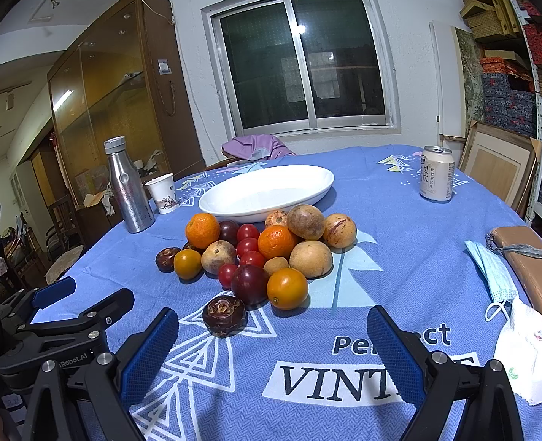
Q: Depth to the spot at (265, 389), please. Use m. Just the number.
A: 0.14
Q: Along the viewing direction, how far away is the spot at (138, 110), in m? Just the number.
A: 1.17
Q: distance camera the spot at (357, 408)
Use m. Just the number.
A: 0.11
